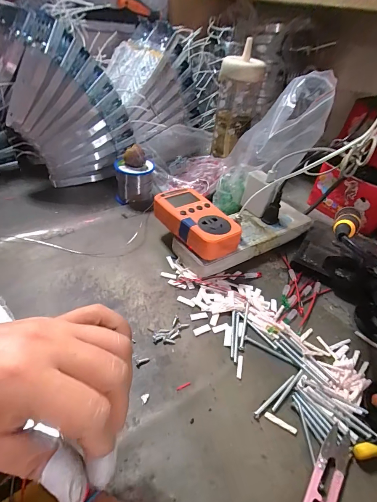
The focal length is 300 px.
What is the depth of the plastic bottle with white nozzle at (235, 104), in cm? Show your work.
Endpoints: (251, 37), (220, 157)
True size: about 24.2 cm
Size in pixels = sqrt((251 - 220)^2 + (157 - 37)^2) = 124 px
Distance = focal length * true size / size in pixels = 300 * 24.2 / 124 = 58.5 cm
